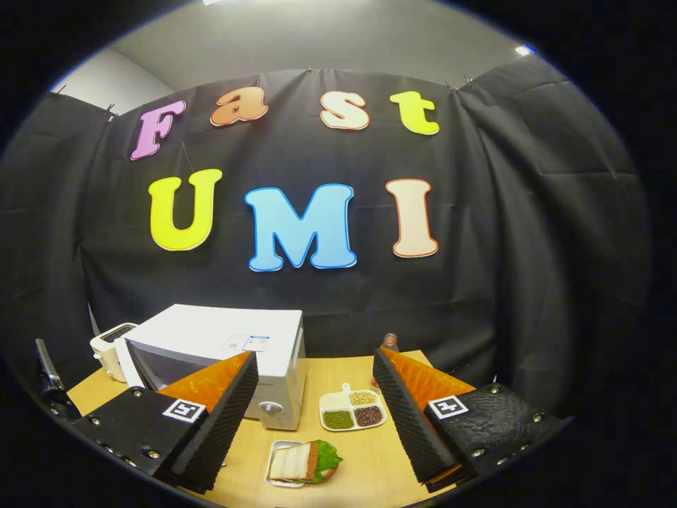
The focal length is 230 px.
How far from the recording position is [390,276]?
0.737 m

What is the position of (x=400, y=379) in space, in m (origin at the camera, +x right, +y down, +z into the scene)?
(0.036, 0.076, 0.102)

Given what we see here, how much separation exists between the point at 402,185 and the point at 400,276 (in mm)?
350

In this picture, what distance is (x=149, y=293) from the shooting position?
606 millimetres

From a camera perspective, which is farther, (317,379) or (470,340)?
(470,340)

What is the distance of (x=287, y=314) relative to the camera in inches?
21.96

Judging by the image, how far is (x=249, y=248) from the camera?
0.680 meters

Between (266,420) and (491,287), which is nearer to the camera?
(266,420)

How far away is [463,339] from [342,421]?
607mm

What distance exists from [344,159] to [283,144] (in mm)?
213

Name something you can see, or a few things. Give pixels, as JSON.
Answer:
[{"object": "sandwich", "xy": [303, 462]}]

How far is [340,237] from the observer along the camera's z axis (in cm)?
72.0

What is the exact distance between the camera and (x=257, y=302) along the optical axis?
69.7cm

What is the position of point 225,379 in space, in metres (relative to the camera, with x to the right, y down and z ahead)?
(-0.060, 0.079, 0.095)

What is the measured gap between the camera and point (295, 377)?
0.390m

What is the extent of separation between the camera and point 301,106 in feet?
2.161

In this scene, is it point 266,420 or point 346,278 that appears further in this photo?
point 346,278

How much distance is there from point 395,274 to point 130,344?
800 mm
